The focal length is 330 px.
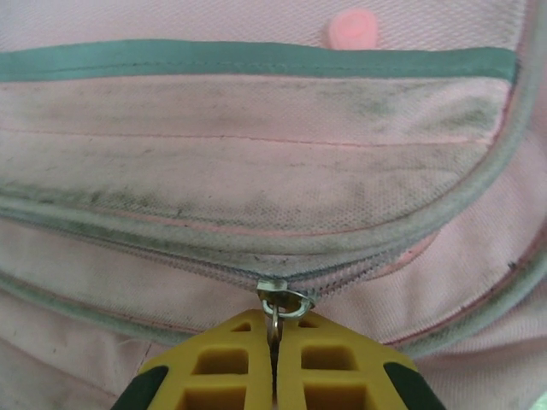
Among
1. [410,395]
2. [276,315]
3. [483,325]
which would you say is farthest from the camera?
[483,325]

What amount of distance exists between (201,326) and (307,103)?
8.9 cm

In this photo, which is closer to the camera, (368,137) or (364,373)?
(364,373)

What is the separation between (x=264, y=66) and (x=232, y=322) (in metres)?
0.097

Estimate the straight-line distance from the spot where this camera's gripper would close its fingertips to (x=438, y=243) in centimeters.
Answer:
6.1

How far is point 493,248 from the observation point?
0.108 metres

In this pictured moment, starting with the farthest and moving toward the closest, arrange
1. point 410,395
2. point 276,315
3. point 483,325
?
point 483,325 → point 276,315 → point 410,395

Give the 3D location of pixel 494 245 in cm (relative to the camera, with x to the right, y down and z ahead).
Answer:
(7.4, 1.4, 10.9)

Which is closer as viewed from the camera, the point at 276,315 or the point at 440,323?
the point at 276,315

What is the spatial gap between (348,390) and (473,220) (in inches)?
3.10

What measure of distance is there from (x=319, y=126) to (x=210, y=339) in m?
0.081

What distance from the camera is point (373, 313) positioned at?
107mm

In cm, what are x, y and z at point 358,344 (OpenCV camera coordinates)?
(1.9, 3.0, 7.1)

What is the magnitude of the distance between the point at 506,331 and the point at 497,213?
3.8 cm

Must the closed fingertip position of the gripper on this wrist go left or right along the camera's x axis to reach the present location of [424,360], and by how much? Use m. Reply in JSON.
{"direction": "right", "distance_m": 0.048}

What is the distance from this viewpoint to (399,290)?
10.8 centimetres

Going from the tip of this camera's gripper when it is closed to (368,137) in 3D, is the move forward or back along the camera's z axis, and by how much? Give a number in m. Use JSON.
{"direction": "forward", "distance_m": 0.023}

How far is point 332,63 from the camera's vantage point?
0.126m

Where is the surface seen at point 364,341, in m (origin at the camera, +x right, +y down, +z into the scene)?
(0.021, 0.030, 0.072)

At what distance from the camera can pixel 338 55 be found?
12.6 centimetres

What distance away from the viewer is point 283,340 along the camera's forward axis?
72 mm

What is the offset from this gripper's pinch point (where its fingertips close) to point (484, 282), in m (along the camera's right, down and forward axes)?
(0.069, -0.008, 0.013)

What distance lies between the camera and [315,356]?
7.3cm

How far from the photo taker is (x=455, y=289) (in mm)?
108

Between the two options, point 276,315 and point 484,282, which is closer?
point 276,315

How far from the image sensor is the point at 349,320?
0.352 ft

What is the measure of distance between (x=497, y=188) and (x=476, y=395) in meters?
0.064
